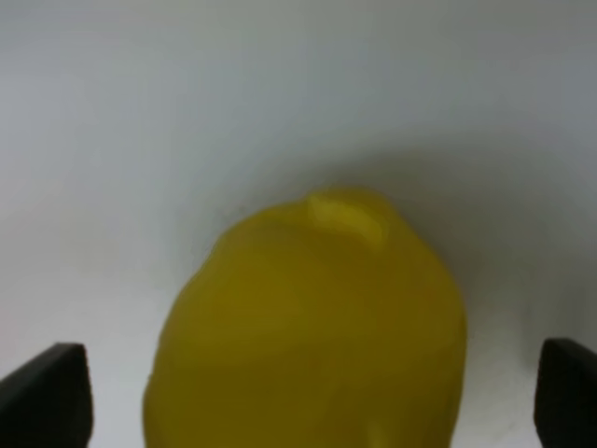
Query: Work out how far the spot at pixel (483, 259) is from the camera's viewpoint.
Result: About 133 millimetres
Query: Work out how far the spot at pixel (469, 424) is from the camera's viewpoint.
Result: About 142 millimetres
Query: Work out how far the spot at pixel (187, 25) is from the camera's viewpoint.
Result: About 139 millimetres
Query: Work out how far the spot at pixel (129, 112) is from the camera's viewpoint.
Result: About 147 millimetres
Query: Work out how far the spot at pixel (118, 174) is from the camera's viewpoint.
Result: About 151 millimetres
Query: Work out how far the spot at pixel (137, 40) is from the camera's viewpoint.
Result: About 142 millimetres
